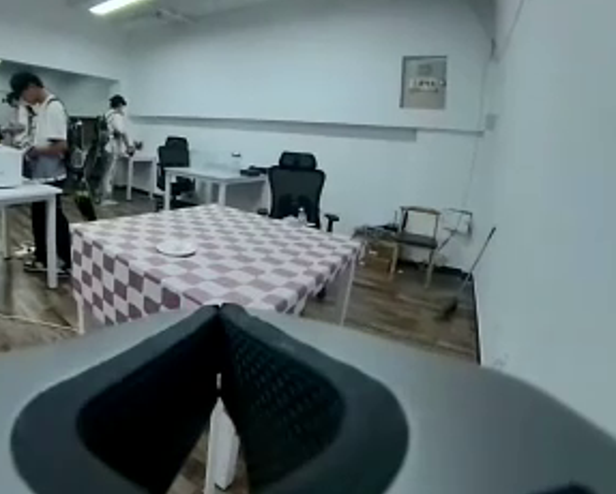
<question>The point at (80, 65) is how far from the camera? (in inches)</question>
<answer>I'd say 141 in.</answer>
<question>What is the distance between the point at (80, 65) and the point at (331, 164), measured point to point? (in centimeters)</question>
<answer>My estimate is 408 cm.</answer>
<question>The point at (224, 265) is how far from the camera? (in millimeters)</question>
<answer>Roughly 1167 mm from the viewpoint.</answer>
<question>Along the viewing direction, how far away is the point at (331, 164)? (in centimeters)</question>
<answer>The depth is 365 cm.</answer>
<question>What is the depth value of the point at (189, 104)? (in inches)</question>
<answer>162 in from the camera.</answer>
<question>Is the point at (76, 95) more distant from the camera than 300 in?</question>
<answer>no</answer>
